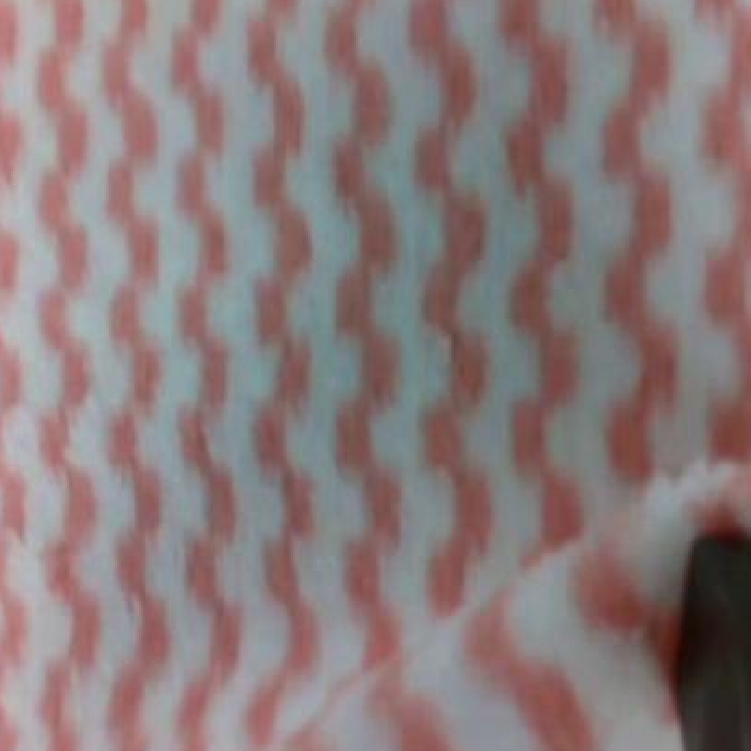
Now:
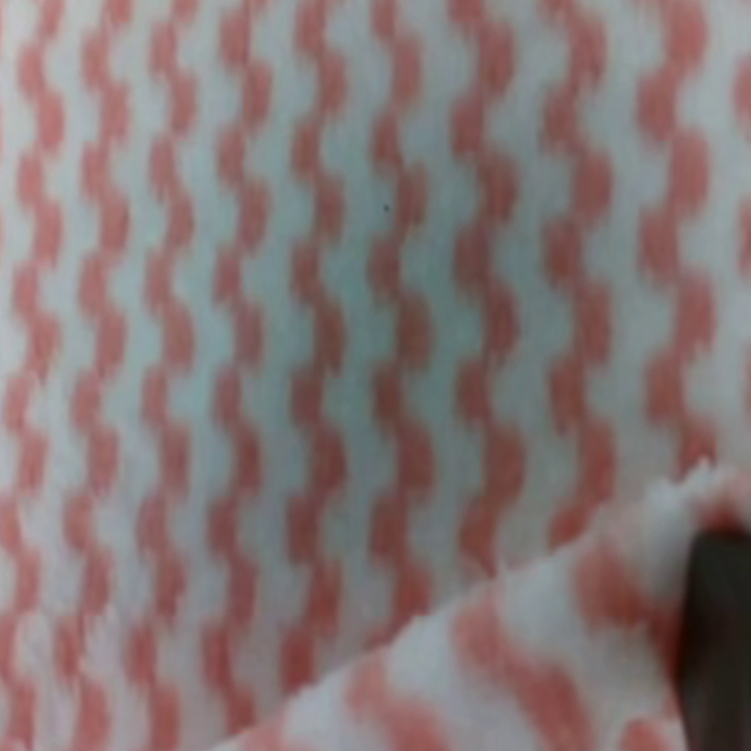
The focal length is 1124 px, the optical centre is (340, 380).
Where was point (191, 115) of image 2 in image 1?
out of view
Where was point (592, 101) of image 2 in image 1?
out of view
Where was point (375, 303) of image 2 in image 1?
[334, 80]
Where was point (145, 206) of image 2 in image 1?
out of view
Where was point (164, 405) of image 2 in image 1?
[130, 198]
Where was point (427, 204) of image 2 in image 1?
out of view
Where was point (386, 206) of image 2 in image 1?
out of view
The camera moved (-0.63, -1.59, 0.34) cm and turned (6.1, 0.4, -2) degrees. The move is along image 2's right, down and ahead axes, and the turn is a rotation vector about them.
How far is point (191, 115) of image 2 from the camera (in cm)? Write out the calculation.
Same point in image 1: out of view, so can't triangulate
Estimated depth: about 19.8 cm
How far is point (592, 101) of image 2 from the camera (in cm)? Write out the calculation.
Same point in image 1: out of view, so can't triangulate
Estimated depth: about 17.4 cm
